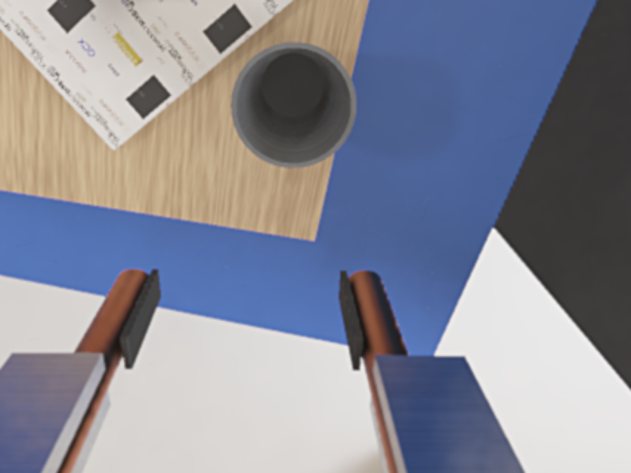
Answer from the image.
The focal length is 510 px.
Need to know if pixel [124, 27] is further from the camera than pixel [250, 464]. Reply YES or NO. NO
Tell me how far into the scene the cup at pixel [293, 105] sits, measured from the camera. 14.0 in or so.
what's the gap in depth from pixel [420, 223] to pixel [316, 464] 54.6 in more distance.
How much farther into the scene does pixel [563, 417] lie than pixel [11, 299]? Looks like 11.2 in.
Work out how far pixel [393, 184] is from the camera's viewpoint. Depth: 15.4 in.
